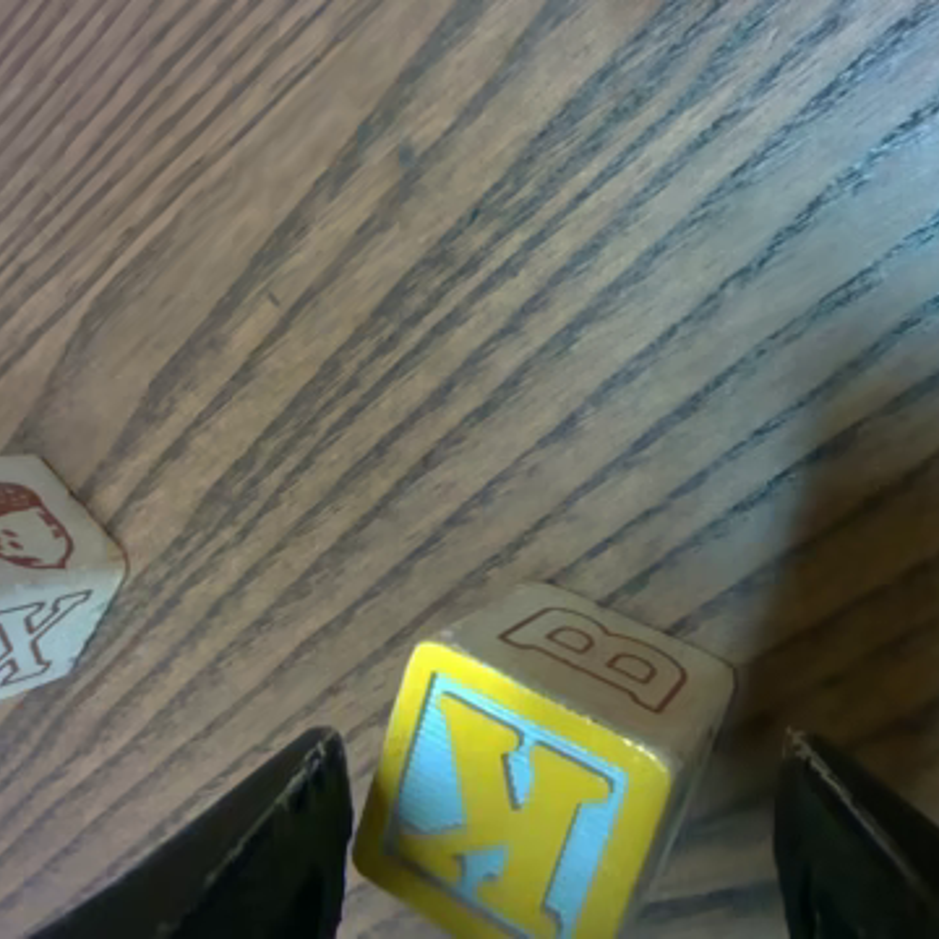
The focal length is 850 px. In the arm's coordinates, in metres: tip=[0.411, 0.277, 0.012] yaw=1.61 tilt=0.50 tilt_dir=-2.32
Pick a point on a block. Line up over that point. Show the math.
Block: at (556, 713)
Spot straight below the gripper: (556, 776)
Gap right in the picture ≈ 0.003 m
Gap up in the picture ≈ 0.012 m
Picture right, in the arm's axes = (cos(yaw), sin(yaw)) = (cos(1.61), sin(1.61)) = (-0.039, 0.999)
Picture up, in the arm's axes = (-sin(yaw), cos(yaw)) = (-0.999, -0.039)
Move = gap right × picture right + gap up × picture up = 0.003 × (-0.039, 0.999) + 0.012 × (-0.999, -0.039) = (-0.012, 0.003) m
Goal = tip + move = (0.411, 0.277) + (-0.012, 0.003) = (0.399, 0.280) m
Length of the move = √((-0.012)² + 0.003²) = 0.012 m
Lined up to begin with (within 0.02 m)? 0.012 < 0.02, so yes
